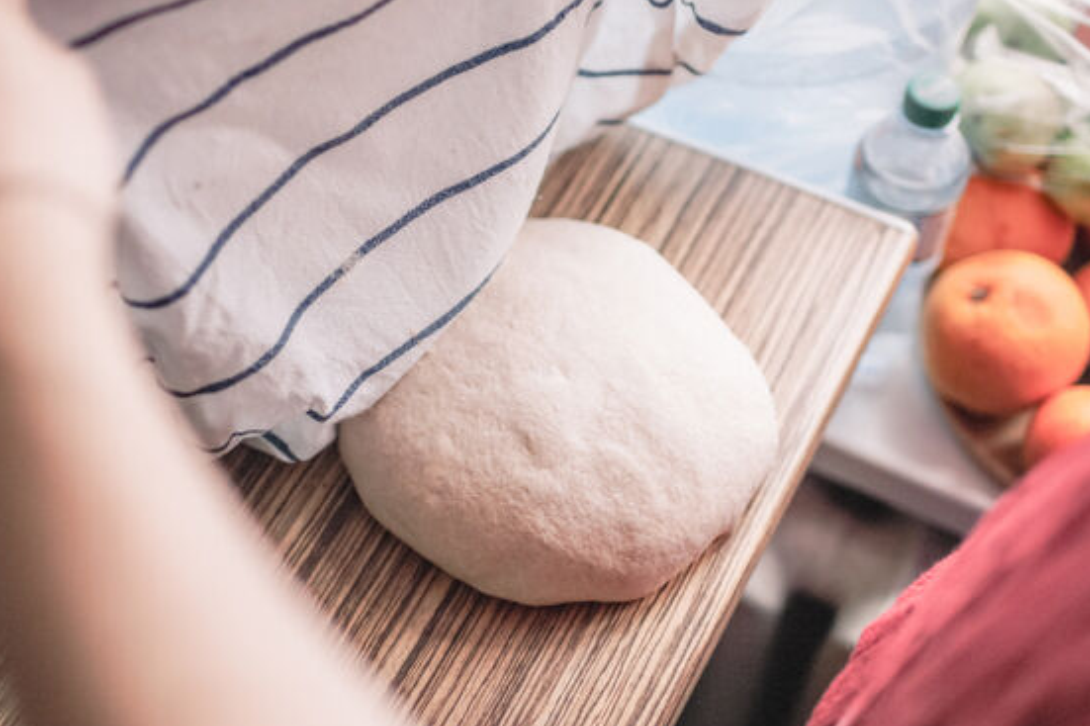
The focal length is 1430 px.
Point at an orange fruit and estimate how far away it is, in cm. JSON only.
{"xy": [1003, 331], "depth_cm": 78.0}
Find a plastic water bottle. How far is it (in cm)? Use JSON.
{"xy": [918, 161], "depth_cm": 81.6}
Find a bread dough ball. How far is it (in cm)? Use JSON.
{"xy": [568, 426], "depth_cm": 62.1}
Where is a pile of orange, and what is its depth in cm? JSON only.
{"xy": [1085, 303], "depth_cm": 81.5}
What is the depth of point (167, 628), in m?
0.37
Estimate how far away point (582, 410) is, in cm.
62.5
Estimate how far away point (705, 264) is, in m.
0.72
